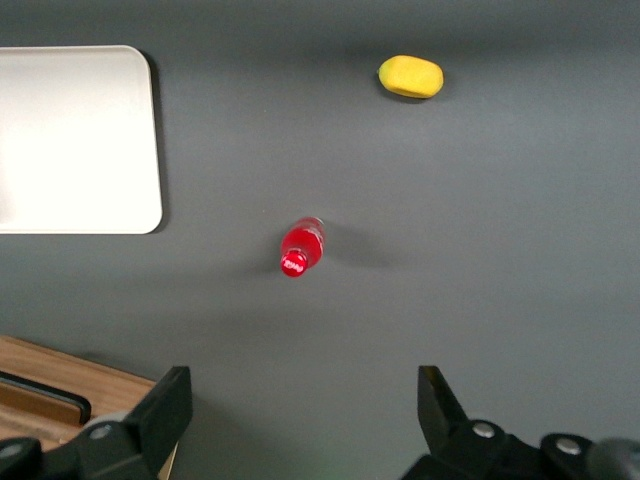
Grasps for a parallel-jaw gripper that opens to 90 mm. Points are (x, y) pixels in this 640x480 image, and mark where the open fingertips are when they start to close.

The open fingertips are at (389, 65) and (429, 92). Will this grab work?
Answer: No

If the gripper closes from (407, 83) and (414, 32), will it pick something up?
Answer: No

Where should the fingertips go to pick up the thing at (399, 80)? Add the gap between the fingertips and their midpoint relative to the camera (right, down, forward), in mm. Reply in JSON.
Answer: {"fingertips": [[404, 103], [414, 53]], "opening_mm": 66, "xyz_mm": [115, -219, 520]}

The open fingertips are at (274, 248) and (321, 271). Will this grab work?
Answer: Yes

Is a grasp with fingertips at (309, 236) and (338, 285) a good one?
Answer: No

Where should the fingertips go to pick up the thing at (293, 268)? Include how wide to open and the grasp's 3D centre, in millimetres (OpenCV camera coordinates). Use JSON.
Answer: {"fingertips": [[284, 232], [311, 282]], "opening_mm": 65, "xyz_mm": [-29, 19, 432]}

